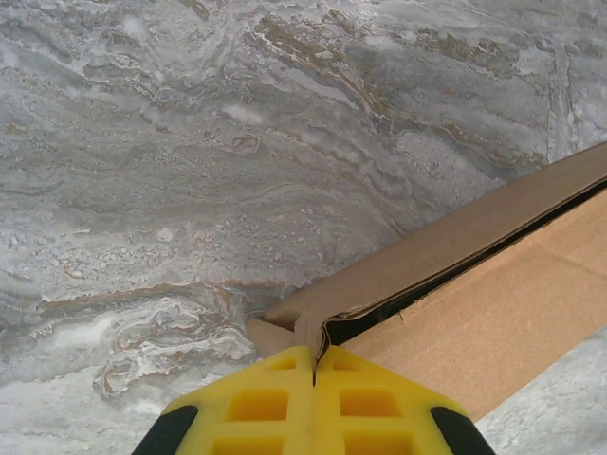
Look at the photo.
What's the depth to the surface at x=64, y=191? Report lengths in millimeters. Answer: About 258 millimeters.
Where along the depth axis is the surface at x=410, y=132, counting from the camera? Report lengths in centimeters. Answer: Approximately 33.7 centimeters.
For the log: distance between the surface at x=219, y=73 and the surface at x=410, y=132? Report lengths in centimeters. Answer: The distance is about 17.3 centimeters.
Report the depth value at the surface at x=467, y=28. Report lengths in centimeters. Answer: That's 38.2 centimeters.
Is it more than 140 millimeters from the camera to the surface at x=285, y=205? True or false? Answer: true
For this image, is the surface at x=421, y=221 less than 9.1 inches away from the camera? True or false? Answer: false
